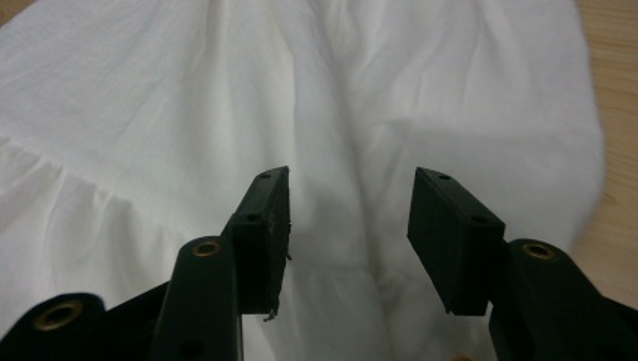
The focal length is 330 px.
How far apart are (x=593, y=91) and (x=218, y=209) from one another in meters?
0.19

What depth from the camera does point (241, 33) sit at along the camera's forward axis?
230 mm

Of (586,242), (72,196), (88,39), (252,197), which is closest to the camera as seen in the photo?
(252,197)

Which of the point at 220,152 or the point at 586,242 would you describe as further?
the point at 220,152

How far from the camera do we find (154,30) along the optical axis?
0.26m

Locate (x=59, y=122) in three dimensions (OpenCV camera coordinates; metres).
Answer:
(-0.174, -0.039, 0.218)

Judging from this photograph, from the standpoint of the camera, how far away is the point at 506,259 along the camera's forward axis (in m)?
0.07

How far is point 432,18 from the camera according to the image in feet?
0.69

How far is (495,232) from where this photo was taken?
0.233 ft

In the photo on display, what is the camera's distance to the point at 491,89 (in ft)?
0.56

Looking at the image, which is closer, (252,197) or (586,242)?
(252,197)

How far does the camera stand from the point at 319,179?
6.00 inches

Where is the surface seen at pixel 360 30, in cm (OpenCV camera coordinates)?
(2.8, -9.9, 21.5)

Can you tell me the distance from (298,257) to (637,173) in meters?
0.14

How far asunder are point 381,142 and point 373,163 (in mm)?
13

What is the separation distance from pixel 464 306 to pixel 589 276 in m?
0.08

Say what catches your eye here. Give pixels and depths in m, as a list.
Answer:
- white cloth (354, 151): 0.167 m
- strip (539, 89): 0.166 m

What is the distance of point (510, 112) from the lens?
16.2 centimetres
